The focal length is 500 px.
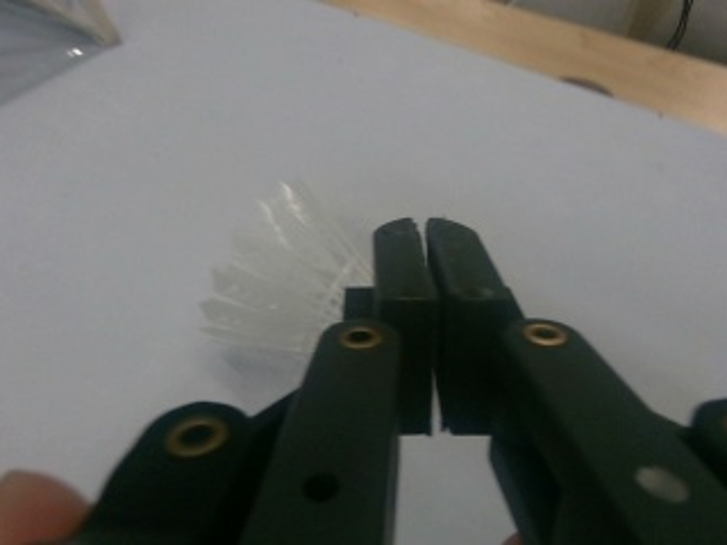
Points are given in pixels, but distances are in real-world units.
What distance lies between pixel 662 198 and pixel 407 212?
119 millimetres

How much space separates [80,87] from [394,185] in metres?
0.203

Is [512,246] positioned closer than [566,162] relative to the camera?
Yes

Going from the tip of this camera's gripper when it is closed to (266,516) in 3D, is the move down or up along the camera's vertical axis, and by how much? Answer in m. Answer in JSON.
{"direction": "down", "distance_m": 0.017}

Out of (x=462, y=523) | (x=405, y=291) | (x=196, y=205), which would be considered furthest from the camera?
(x=196, y=205)

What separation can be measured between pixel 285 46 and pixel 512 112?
149 mm

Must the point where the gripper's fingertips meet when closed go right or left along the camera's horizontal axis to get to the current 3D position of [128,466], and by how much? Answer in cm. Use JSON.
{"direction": "left", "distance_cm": 4.0}

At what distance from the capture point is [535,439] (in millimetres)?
63

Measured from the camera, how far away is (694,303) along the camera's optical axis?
0.190 metres

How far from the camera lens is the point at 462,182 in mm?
237

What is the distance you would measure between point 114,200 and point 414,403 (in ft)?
0.702

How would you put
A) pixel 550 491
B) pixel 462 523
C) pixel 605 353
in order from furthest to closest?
pixel 605 353 → pixel 462 523 → pixel 550 491

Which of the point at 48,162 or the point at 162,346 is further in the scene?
the point at 48,162

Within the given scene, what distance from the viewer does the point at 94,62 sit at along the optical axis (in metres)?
0.313

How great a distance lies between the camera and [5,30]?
0.338 metres

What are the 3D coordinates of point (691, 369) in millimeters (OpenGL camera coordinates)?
(120, -35, -174)

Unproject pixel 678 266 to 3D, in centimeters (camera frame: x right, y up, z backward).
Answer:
(13.2, 0.2, -20.0)

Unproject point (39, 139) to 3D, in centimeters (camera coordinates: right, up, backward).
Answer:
(-17.5, 7.2, -27.3)

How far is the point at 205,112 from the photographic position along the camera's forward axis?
27.8 centimetres

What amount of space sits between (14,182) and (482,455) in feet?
0.844

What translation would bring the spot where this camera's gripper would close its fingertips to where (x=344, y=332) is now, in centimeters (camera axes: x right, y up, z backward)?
(-1.7, -0.3, 3.5)

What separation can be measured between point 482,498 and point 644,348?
0.084m

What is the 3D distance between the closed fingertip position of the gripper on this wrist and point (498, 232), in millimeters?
118

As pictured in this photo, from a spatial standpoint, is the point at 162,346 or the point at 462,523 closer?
the point at 462,523

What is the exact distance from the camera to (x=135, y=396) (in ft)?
0.607

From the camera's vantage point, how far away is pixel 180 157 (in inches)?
10.17

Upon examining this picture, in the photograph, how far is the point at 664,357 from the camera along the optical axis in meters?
0.178
